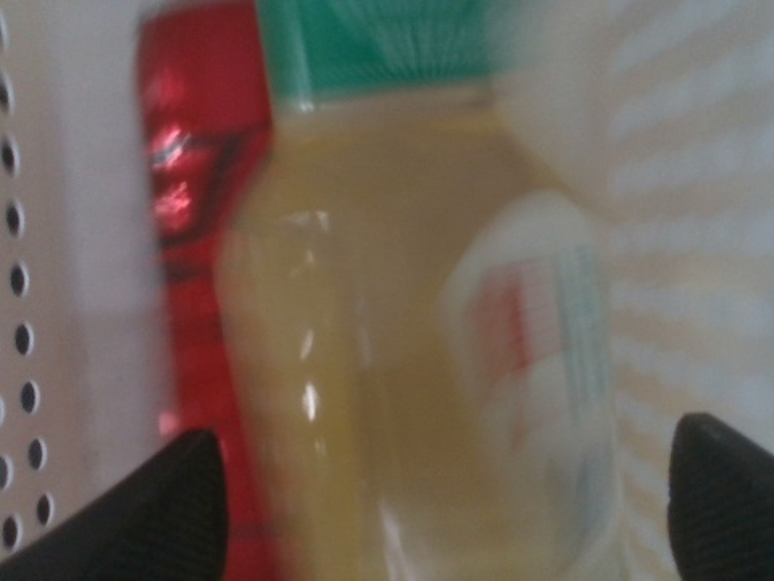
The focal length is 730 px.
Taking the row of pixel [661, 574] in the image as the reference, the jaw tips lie above it.
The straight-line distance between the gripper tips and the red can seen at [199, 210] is 118 mm.
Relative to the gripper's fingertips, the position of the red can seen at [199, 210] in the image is higher.
